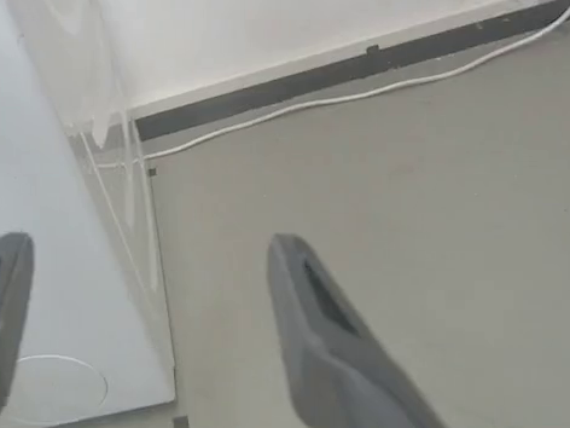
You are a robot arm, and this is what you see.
What distance is the surface at (50,388) from the camera at in meters? -> 0.526
Give the 3D distance separating the surface at (325,9) and the surface at (504,369). Use meters. -> 0.578
camera distance: the surface at (138,275) less than the surface at (457,189)? -> Yes.
Guess how far the surface at (325,9) is from the lens. Use meters. -> 0.943
Depth reading at the surface at (108,416) in meters? -> 0.608
Of the two, the surface at (354,44) and the surface at (504,369), which one is farther back? -> surface at (354,44)
